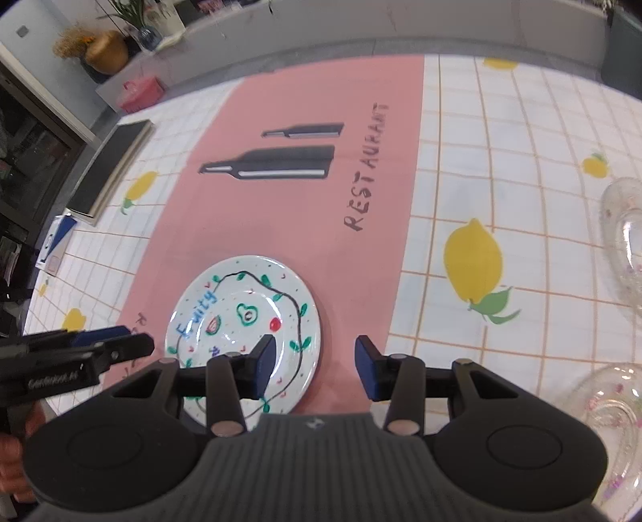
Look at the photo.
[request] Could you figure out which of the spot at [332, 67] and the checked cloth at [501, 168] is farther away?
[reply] The spot at [332, 67].
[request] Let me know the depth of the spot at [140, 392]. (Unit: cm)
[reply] About 7.1 centimeters.
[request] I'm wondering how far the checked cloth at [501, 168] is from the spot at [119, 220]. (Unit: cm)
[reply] About 49.4 centimeters.
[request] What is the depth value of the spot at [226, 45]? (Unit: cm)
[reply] About 121.5 centimeters.
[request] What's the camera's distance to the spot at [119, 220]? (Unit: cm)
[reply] About 38.2 centimeters.
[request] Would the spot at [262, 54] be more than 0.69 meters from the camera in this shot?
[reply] Yep.
